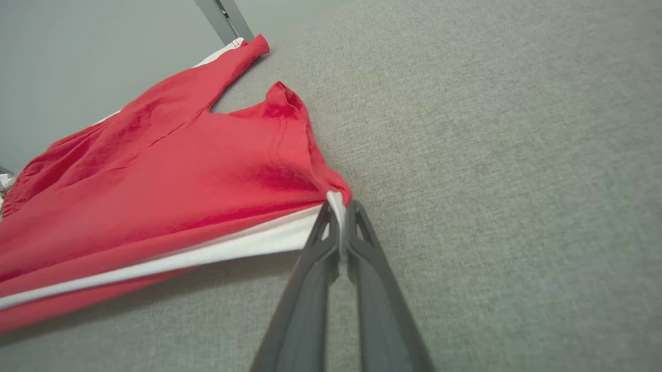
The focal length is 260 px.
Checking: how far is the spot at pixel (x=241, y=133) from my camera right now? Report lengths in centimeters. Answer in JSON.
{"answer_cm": 18.8}

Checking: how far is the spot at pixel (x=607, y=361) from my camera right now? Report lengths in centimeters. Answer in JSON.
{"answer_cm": 7.7}

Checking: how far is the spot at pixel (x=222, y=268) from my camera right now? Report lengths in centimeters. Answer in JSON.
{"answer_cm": 14.5}

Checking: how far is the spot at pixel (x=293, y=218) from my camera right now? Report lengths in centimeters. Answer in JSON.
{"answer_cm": 13.6}

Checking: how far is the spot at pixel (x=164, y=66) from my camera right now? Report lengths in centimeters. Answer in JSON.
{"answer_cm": 67.7}

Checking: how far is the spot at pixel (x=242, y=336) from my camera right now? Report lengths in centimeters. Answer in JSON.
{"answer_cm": 12.3}

